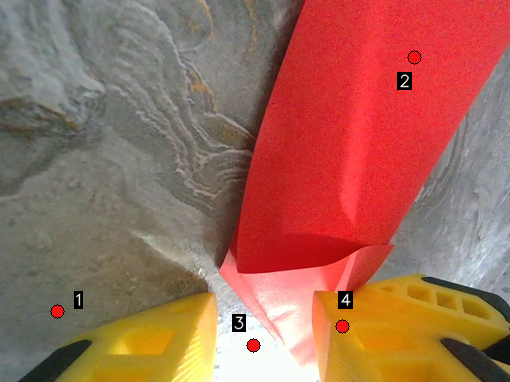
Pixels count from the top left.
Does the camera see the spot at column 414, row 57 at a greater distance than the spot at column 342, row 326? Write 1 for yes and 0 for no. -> 1
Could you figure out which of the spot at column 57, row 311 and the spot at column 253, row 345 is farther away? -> The spot at column 253, row 345.
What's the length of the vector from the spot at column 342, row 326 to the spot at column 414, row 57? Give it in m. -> 0.078 metres.
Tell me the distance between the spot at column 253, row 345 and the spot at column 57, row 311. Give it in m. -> 0.078 metres.
